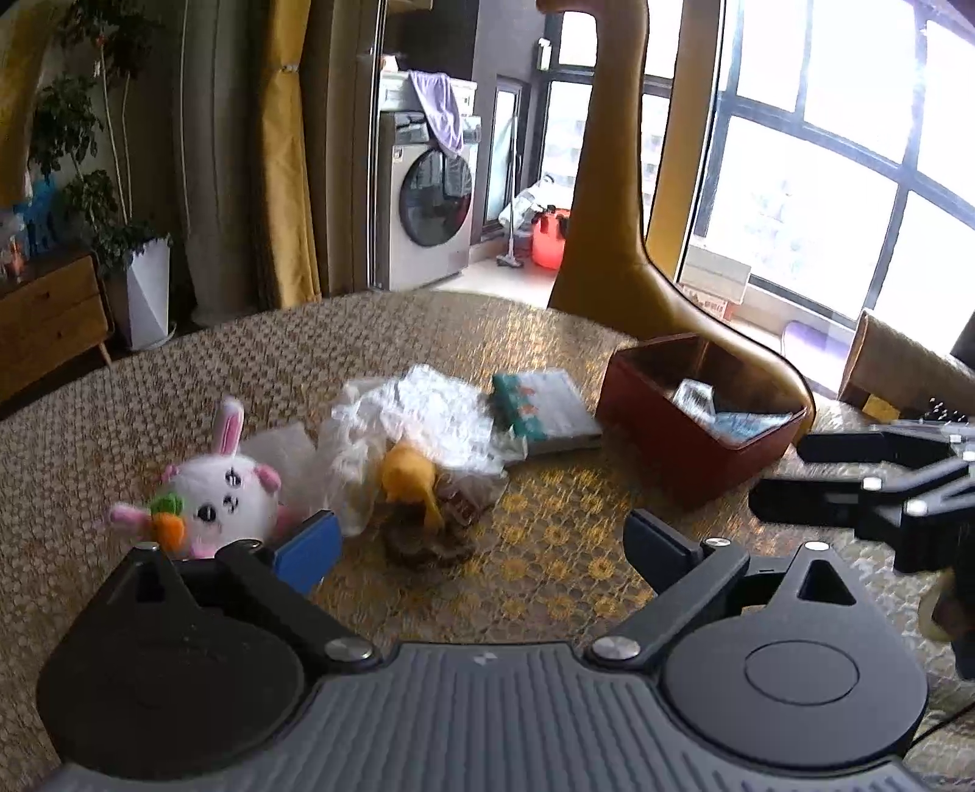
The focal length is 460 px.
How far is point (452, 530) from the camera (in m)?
0.33
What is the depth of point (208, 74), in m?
1.01
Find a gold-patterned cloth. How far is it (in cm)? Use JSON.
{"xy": [549, 573], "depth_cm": 32.1}
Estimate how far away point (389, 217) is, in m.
1.71
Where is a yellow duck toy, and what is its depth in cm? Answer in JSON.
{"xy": [407, 477], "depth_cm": 33.0}
